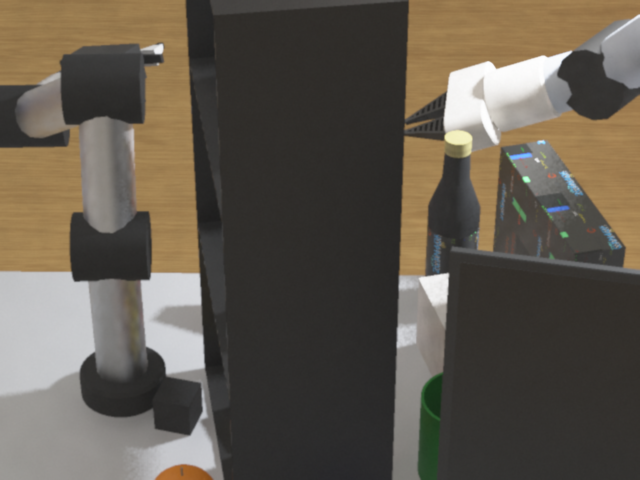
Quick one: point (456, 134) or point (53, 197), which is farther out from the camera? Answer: point (53, 197)
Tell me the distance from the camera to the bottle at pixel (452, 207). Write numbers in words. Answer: one hundred eighty-four centimetres
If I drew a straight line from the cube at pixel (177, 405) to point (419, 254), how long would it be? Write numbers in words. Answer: one hundred seventy-eight centimetres
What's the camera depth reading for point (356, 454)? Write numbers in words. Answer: one hundred fifty-five centimetres
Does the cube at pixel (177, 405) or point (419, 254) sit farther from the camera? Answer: point (419, 254)
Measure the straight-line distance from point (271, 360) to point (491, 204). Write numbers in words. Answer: two hundred twenty-one centimetres
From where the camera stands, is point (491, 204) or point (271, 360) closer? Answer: point (271, 360)
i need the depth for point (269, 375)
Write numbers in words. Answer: one hundred forty-eight centimetres
